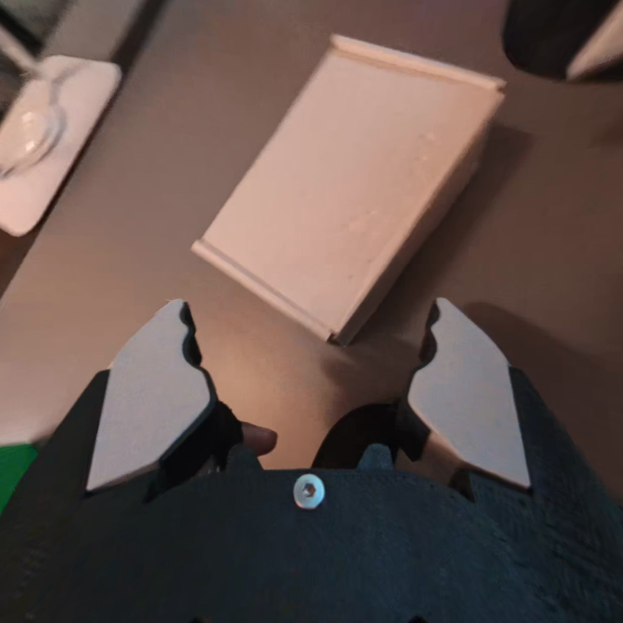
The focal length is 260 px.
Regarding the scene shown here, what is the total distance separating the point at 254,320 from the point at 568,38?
26.9 cm

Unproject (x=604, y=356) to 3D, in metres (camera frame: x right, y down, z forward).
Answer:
(0.158, 0.024, 0.141)

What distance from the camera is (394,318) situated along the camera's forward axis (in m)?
0.174

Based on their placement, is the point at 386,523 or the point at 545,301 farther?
the point at 545,301

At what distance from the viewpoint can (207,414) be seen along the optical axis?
6.8cm

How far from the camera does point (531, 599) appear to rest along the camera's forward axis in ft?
0.124

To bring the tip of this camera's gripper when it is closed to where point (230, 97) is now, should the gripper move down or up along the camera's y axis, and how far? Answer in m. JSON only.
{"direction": "up", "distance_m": 0.196}

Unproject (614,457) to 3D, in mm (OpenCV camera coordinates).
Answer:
(153, 73, 132)

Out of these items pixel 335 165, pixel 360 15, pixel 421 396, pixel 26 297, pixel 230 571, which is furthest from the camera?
pixel 26 297

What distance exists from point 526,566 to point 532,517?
11mm

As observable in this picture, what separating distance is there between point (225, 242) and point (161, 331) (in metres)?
0.077

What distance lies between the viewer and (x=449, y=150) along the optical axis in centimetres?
13.1

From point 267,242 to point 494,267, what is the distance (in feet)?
0.463

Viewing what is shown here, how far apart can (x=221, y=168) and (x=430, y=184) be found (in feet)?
0.621

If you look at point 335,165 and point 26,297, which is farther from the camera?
point 26,297

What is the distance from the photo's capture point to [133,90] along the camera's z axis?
29.2cm

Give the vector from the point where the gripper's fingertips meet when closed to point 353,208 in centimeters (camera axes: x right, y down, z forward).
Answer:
(2.3, -4.5, -0.5)

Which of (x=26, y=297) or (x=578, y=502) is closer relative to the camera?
(x=578, y=502)

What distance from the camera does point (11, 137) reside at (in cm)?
32.7

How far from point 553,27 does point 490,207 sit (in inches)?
4.54

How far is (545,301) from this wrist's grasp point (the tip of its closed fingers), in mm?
138

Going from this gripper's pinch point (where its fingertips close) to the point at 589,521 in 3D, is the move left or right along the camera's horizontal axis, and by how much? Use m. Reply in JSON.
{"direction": "right", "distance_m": 0.052}

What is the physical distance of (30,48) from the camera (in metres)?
1.229

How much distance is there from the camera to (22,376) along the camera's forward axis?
250 mm

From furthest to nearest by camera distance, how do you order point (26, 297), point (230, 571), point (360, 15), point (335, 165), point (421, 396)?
point (26, 297) > point (360, 15) > point (335, 165) > point (421, 396) > point (230, 571)

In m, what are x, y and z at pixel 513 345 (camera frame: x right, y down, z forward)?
(0.118, 0.020, 0.153)

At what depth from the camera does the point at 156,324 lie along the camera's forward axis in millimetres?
100
